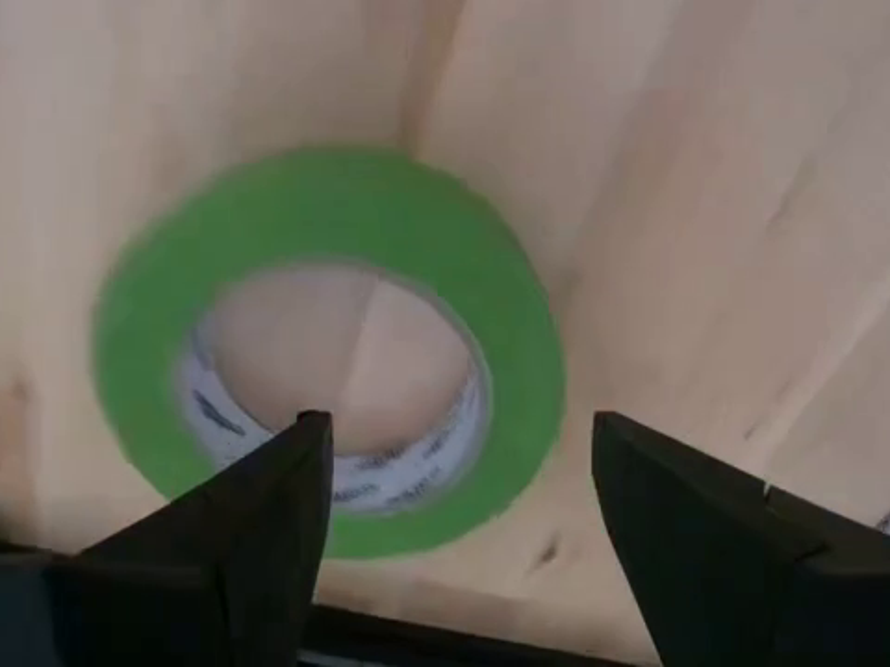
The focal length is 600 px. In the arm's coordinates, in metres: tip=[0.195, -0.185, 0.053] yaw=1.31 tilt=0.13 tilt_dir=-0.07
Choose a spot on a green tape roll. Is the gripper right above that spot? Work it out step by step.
Green tape roll: pixel (319, 204)
Going straight down, the gripper lands at: (450, 340)
Offset right in the image ~ -0.029 m
Offset up in the image ~ 0.034 m
Image right, in the arm's axes = (cos(yaw), sin(yaw)) = (cos(1.31), sin(1.31)) = (0.258, 0.966)
Image up, in the arm's axes = (-sin(yaw), cos(yaw)) = (-0.966, 0.258)
Move = offset right * image right + offset up * image up = -0.029 * (0.258, 0.966) + 0.034 * (-0.966, 0.258) = (-0.040, -0.019) m
New position = tip + move = (0.195, -0.185) + (-0.040, -0.019) = (0.155, -0.204) m
Distance to move = sqrt((-0.040)**2 + (-0.019)**2) = 0.044 m
Lined up (within 0.02 m)? 0.044 >= 0.02, so no
